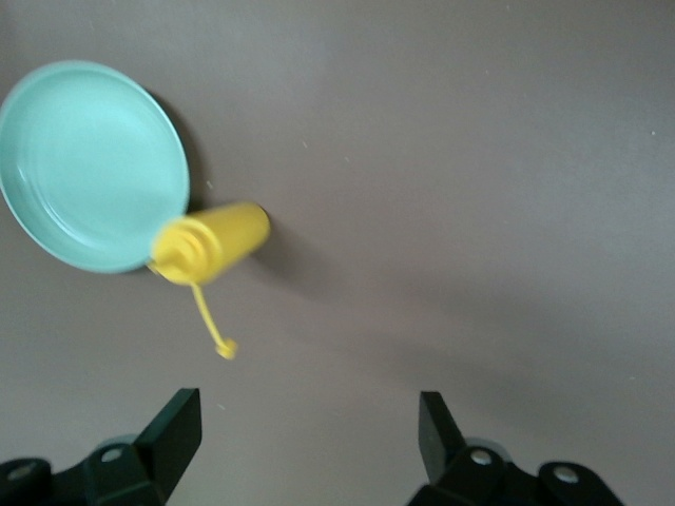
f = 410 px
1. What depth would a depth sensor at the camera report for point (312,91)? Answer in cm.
38.2 centimetres
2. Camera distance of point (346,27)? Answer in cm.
36.6 centimetres
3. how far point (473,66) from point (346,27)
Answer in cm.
11.9 centimetres
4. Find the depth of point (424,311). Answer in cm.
42.1 centimetres
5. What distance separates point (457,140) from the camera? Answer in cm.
37.9 centimetres
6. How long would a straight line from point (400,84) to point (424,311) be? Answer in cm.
22.2 centimetres
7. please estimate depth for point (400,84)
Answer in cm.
37.3 centimetres
